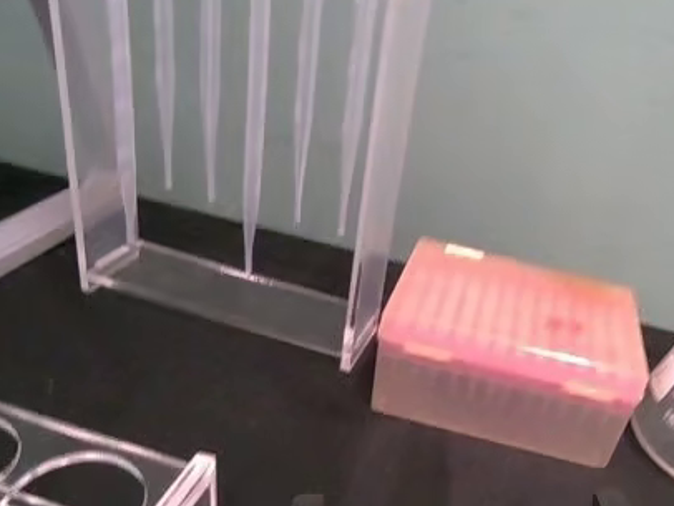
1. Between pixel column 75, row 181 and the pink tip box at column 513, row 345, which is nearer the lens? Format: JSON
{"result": "pink tip box at column 513, row 345"}
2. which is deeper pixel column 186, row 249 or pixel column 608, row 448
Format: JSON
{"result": "pixel column 186, row 249"}
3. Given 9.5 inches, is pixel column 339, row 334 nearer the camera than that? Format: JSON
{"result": false}
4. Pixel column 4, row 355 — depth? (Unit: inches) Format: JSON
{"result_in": 12.6}
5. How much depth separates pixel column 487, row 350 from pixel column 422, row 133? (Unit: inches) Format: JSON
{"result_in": 9.3}
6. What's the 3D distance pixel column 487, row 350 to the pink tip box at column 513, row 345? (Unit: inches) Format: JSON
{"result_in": 0.5}
